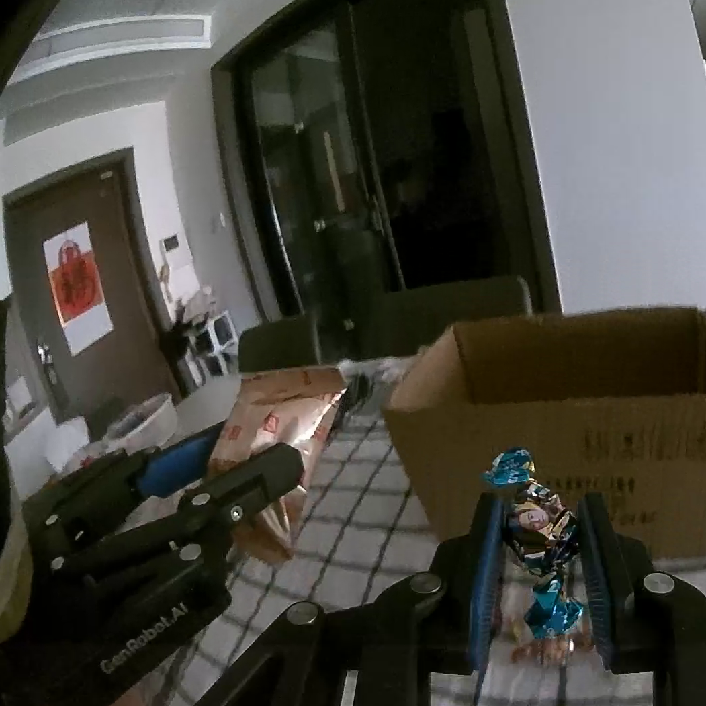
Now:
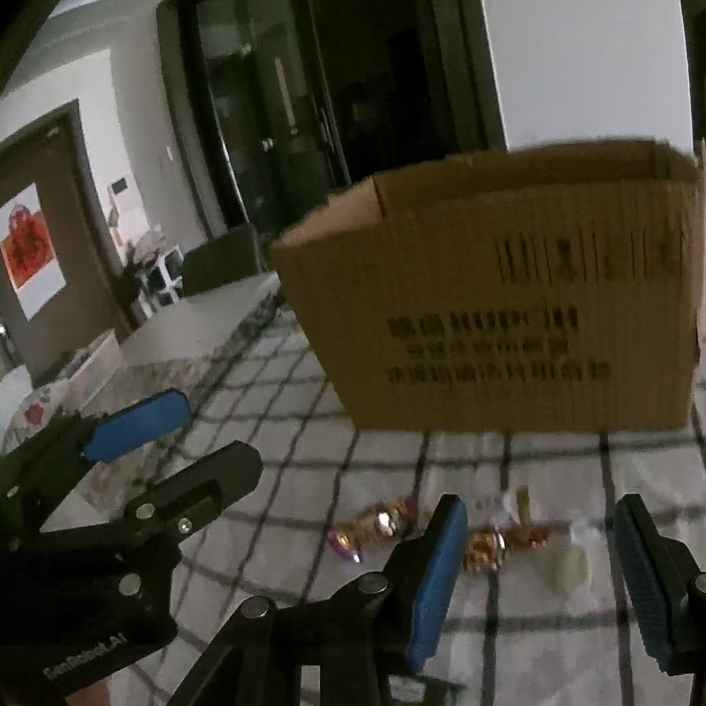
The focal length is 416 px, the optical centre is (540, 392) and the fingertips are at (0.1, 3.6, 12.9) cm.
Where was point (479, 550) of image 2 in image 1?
[554, 650]
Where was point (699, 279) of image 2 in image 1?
out of view
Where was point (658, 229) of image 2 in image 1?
[698, 428]
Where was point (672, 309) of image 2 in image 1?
[705, 480]
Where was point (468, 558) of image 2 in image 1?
[545, 655]
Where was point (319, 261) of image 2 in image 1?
[426, 423]
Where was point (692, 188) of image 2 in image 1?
out of view
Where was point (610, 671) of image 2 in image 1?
out of view
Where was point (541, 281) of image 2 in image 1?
[609, 459]
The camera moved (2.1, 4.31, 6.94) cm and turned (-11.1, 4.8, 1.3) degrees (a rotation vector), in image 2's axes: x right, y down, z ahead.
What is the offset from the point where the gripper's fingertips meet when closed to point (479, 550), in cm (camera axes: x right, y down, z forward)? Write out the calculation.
Same point in image 1: (554, 650)
Lens distortion: too large to triangulate
Estimated depth ≈ 19.1 cm
Right of the camera ≈ -3.0 cm
Down from the camera ≈ 7.7 cm
From the fingertips = (right, down, depth) - fingertips = (-3.0, 7.7, 19.1) - (0.1, 3.6, 12.9) = (-3.1, 4.1, 6.2) cm
Between the fingers? no
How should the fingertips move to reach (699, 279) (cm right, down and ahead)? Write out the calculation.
Same point in image 1: out of view, so can't triangulate
Estimated depth ≈ 17.8 cm
Right of the camera ≈ 7.4 cm
Down from the camera ≈ -5.3 cm
From the fingertips = (right, down, depth) - fingertips = (7.4, -5.3, 17.8) - (0.1, 3.6, 12.9) = (7.3, -8.9, 4.9) cm
Between the fingers? no
